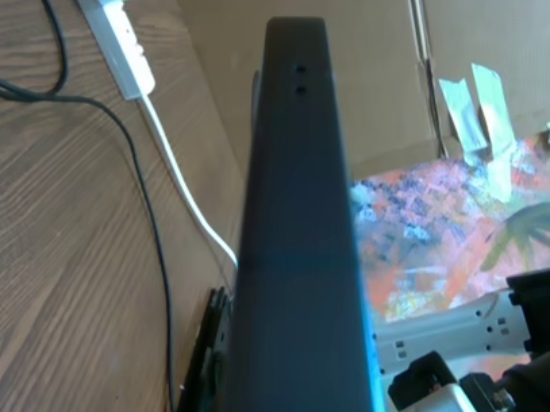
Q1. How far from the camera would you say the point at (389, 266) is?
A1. 1.07 meters

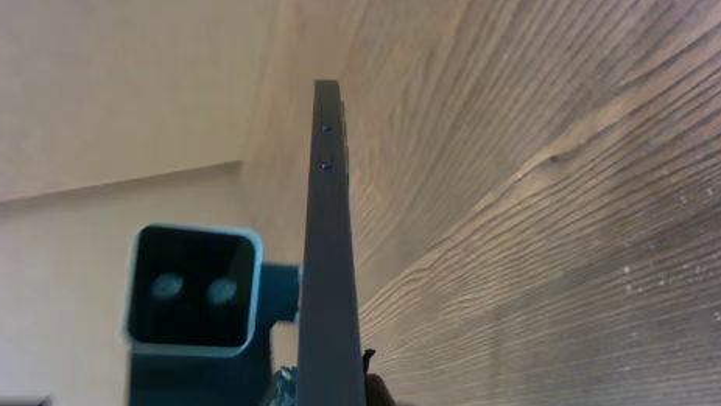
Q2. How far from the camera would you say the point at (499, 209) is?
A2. 0.37 meters

